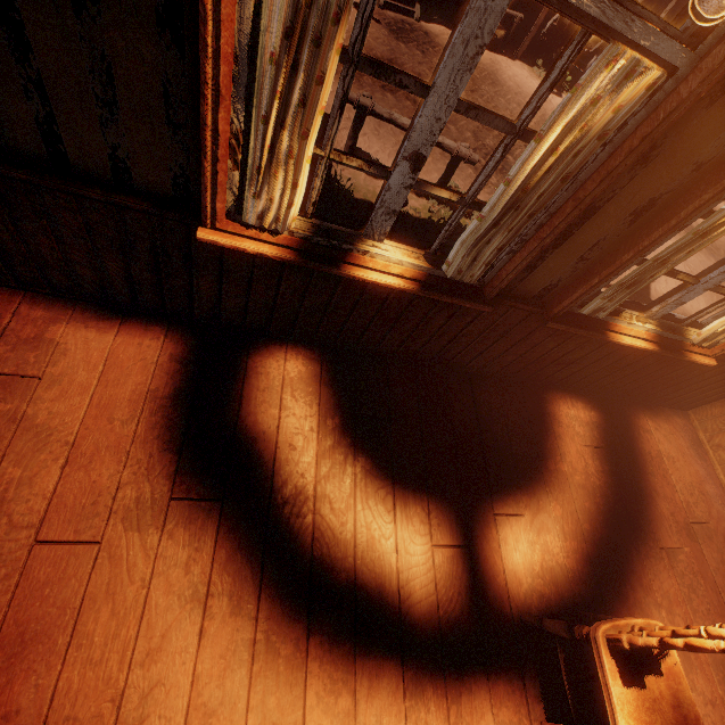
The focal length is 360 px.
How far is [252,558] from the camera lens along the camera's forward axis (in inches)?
72.2

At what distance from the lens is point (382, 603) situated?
1.94 m

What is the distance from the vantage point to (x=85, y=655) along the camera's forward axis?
148 centimetres

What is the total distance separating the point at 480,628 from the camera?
2.06 m

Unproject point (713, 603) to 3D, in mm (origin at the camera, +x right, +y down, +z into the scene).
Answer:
(2606, 1796, 2712)

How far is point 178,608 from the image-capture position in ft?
5.36

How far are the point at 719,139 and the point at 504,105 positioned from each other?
32.1 ft

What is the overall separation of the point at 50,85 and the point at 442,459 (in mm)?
2593

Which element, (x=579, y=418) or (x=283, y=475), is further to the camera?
(x=579, y=418)

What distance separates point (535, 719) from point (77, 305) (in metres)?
3.42

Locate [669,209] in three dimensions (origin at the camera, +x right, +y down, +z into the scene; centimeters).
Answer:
(141, -70, 168)

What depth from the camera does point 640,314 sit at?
7.96 feet

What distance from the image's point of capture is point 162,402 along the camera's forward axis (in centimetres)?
204

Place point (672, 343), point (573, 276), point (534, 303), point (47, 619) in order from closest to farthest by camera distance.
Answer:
point (47, 619)
point (573, 276)
point (534, 303)
point (672, 343)

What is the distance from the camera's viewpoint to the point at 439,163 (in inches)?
257

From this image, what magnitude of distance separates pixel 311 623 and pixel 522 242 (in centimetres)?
214

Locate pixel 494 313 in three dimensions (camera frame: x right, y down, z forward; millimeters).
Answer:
(834, -307, 2302)

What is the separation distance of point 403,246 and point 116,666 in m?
2.25

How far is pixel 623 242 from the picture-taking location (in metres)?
1.87

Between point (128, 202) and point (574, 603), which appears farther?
point (574, 603)

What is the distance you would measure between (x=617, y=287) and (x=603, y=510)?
68.5 inches

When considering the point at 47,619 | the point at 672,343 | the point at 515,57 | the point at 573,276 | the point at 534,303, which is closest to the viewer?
the point at 47,619

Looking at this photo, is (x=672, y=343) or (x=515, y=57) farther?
(x=515, y=57)
